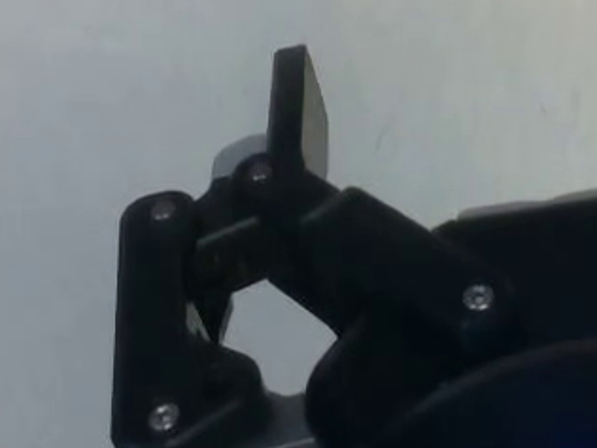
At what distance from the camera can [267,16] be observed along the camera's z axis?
0.55m

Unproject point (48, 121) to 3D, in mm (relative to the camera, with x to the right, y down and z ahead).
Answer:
(-127, -52, 595)

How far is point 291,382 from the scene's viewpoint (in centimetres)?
66.9

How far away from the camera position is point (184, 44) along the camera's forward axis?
0.56m

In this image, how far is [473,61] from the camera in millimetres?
549

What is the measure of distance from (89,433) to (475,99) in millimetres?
319

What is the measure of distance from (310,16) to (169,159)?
111mm

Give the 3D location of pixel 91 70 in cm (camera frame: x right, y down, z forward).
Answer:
(-10.2, -7.6, 57.7)

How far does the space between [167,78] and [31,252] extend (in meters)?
0.14

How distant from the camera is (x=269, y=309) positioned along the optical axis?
0.64 meters

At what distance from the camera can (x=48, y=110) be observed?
59.1cm

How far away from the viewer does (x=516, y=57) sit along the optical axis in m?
0.55

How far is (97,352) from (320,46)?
236mm

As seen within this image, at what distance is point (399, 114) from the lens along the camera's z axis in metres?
0.57

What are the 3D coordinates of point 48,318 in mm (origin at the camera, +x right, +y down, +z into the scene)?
(-141, 53, 663)

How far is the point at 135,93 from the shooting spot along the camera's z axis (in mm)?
580
